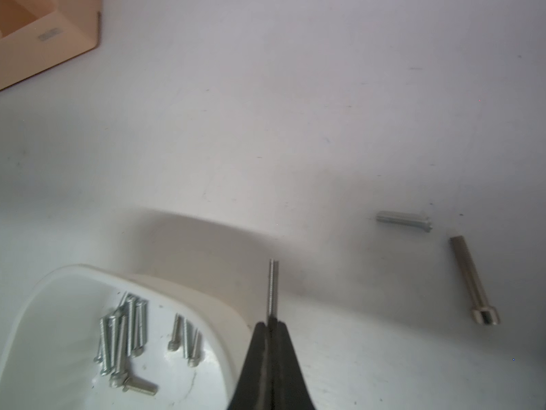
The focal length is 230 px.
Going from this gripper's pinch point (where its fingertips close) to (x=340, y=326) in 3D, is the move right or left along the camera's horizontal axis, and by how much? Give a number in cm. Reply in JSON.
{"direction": "right", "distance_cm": 5.0}

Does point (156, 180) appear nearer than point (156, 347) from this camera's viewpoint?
No

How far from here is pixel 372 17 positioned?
205 mm

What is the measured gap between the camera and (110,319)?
19.1cm

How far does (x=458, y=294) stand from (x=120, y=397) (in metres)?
0.26

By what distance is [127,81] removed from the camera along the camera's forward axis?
0.819ft

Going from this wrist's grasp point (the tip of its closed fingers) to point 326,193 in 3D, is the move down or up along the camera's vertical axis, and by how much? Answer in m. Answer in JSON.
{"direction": "up", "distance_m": 0.059}

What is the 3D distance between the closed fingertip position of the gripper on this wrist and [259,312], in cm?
8.2

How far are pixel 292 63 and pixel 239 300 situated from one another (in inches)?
7.80

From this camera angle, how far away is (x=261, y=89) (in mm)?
211

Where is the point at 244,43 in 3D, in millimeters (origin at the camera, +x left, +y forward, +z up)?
(28, 227, 150)

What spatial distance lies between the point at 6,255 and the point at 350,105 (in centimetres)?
38.1

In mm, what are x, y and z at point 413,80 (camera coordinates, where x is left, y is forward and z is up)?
(-110, 185, 92)

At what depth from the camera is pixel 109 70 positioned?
0.26 metres

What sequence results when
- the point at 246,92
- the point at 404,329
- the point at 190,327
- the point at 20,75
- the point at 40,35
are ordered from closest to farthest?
1. the point at 404,329
2. the point at 190,327
3. the point at 246,92
4. the point at 40,35
5. the point at 20,75

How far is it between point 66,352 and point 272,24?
319mm

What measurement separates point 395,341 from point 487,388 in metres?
0.05

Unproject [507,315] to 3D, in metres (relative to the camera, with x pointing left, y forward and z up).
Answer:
(-0.142, 0.145, -0.062)

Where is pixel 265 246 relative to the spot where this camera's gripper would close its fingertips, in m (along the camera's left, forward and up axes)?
(0.003, 0.087, 0.020)

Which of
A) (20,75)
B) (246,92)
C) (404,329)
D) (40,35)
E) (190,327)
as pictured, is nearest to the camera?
(404,329)

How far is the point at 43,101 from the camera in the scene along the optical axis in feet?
0.90

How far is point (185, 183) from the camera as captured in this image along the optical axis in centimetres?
20.8

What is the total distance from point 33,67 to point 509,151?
499 millimetres

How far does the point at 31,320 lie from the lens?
0.15m

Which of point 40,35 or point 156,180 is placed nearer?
point 156,180

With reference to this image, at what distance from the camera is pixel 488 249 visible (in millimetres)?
154

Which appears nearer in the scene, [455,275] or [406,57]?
[455,275]
